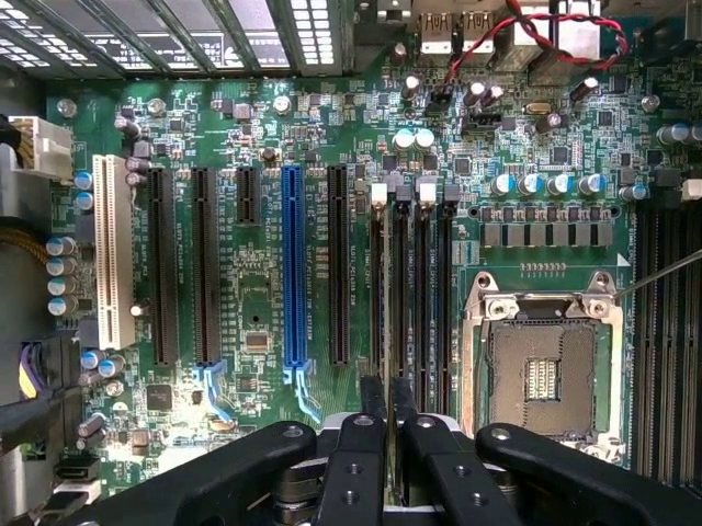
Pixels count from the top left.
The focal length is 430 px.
the motherboard seen at (275, 132) depth estimate:
0.199 m.
the bare processor socket seen at (543, 378) depth value:
0.202 m.
estimated 3D distance, the motherboard seen at (275, 132) to the bare processor socket seen at (543, 378):
0.170 m.
spatial distance the surface at (365, 484) to the surface at (500, 444):
0.037 m.
